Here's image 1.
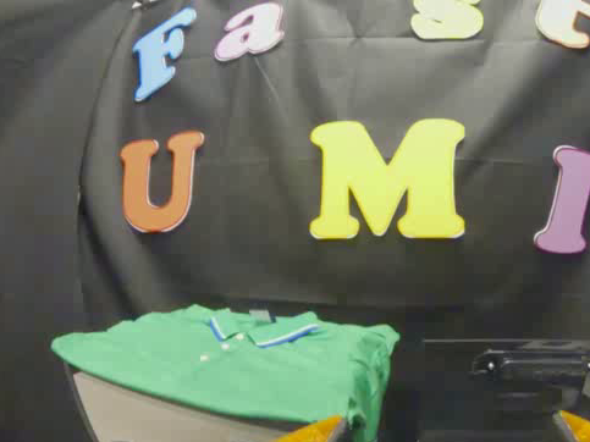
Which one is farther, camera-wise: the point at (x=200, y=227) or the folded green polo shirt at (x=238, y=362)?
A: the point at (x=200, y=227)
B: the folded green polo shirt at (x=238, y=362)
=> A
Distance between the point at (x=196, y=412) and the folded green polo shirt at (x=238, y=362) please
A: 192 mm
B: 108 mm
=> B
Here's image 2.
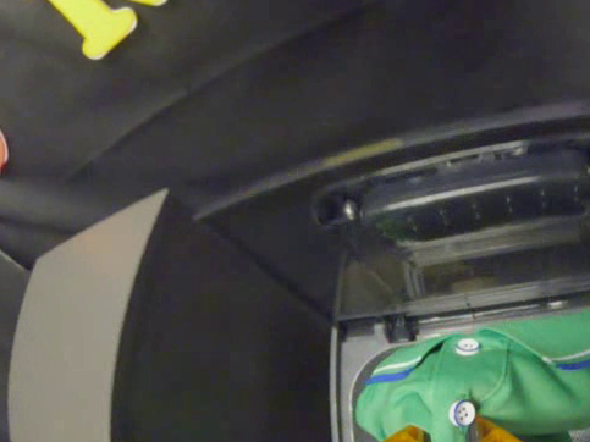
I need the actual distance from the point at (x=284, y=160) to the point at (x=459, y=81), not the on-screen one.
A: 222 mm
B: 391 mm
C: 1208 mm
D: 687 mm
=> B
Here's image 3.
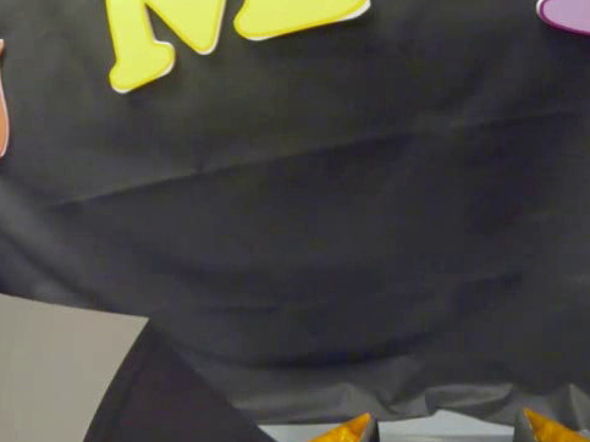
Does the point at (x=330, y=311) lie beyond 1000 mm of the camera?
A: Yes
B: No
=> B
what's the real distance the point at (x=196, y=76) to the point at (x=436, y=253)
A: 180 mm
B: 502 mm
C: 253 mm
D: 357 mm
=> B
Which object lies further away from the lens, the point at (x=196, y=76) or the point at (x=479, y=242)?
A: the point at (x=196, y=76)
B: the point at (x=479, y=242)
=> B
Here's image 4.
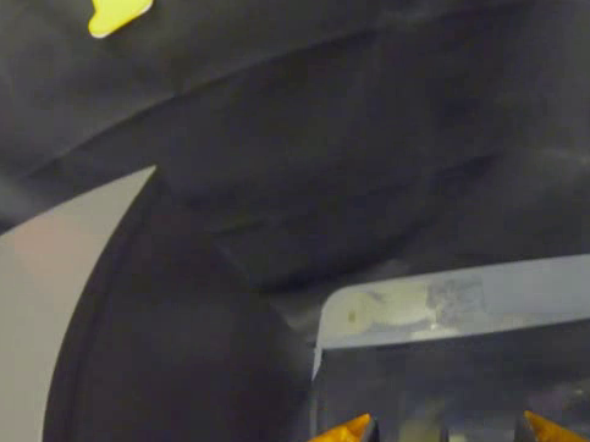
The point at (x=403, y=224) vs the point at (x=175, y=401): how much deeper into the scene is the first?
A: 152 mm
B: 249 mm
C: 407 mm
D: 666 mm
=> D
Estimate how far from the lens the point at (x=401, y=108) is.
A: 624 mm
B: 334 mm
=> A
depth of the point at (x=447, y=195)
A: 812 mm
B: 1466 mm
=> A
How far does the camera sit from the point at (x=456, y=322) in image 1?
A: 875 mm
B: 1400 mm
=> A
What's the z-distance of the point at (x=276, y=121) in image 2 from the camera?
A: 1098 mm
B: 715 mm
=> B
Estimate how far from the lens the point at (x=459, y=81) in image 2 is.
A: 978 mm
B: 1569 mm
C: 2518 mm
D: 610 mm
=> D
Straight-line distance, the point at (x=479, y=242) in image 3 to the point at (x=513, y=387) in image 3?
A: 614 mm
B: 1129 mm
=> A
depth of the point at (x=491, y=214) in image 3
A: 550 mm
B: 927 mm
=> A
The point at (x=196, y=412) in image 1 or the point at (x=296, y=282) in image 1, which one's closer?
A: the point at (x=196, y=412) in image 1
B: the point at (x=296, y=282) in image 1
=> A
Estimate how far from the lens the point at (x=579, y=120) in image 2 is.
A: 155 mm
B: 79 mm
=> A
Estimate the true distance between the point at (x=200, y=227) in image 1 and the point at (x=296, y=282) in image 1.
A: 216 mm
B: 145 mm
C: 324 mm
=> C
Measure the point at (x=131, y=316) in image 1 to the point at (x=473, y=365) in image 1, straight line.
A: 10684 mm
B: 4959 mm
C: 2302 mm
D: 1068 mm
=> D
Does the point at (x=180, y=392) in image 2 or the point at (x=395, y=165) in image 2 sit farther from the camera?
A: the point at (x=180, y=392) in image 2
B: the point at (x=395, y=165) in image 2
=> A
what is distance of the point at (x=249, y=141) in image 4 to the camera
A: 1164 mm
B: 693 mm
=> B
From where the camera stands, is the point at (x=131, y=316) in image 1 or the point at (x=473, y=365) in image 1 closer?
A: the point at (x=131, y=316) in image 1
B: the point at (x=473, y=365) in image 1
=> B
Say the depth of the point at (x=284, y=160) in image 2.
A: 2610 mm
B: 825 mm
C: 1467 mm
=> B
